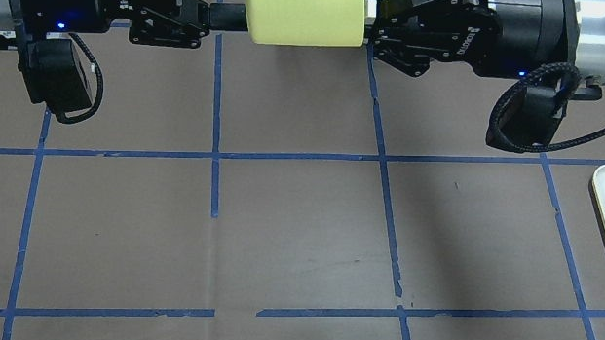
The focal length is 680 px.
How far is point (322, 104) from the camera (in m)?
1.03
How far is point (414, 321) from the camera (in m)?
0.86
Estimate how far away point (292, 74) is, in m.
1.05
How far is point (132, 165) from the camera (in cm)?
95.4
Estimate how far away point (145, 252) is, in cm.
89.2
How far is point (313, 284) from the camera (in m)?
0.87
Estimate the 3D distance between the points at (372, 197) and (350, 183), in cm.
3.7
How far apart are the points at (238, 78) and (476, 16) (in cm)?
56.5
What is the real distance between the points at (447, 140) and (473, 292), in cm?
24.0
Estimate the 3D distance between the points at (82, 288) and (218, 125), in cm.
30.7
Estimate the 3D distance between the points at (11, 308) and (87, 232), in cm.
13.5
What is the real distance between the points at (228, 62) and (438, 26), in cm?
56.7
